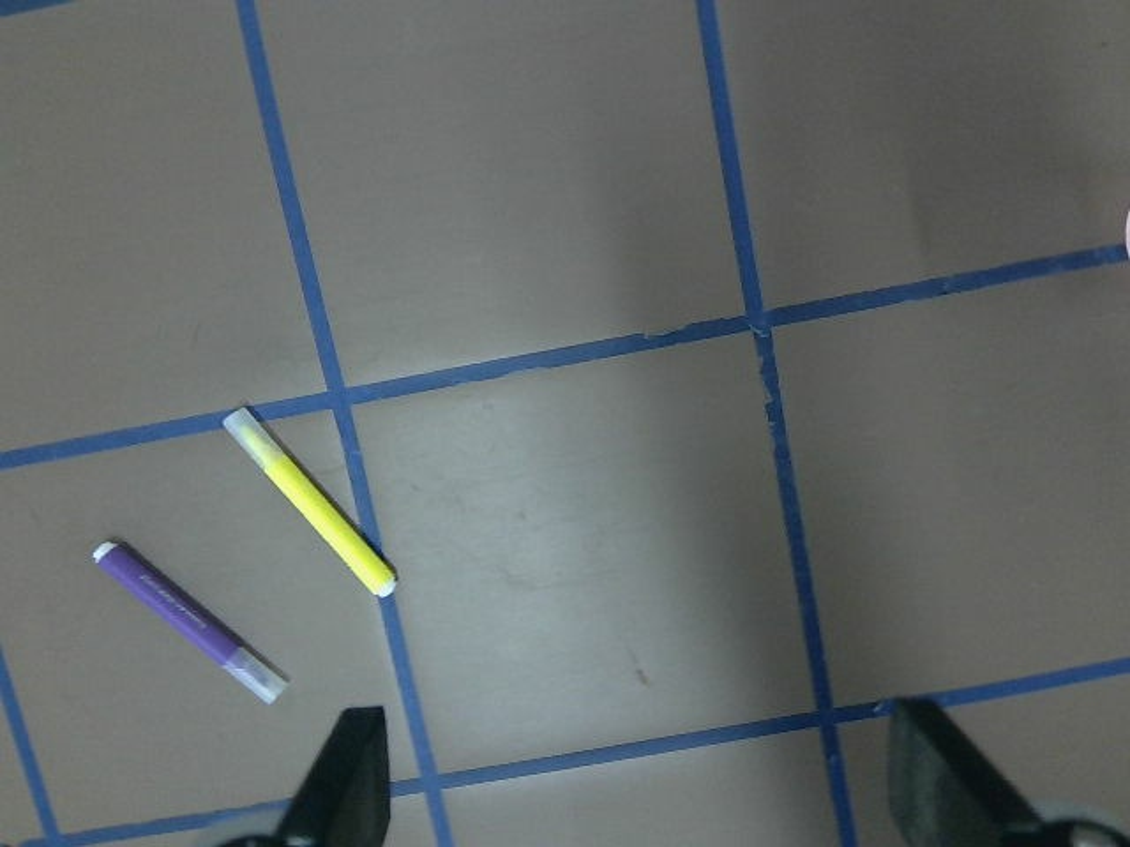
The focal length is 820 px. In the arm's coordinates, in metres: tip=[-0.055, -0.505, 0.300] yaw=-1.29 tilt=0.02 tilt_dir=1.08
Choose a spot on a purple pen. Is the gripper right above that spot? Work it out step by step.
Purple pen: pixel (143, 581)
Where the gripper would land: (604, 474)
Gap right in the image ~ -0.267 m
Gap up in the image ~ -0.056 m
Image right, in the arm's axes = (cos(yaw), sin(yaw)) = (cos(-1.29), sin(-1.29)) = (0.277, -0.961)
Image up, in the arm's axes = (-sin(yaw), cos(yaw)) = (0.961, 0.277)
Move = gap right * image right + gap up * image up = -0.267 * (0.277, -0.961) + (-0.056) * (0.961, 0.277) = (-0.128, 0.241) m
Goal = tip + move = (-0.055, -0.505) + (-0.128, 0.241) = (-0.183, -0.264) m
Distance to move = sqrt((-0.128)**2 + 0.241**2) = 0.273 m
Lined up (within 0.02 m)? 0.273 >= 0.02, so no
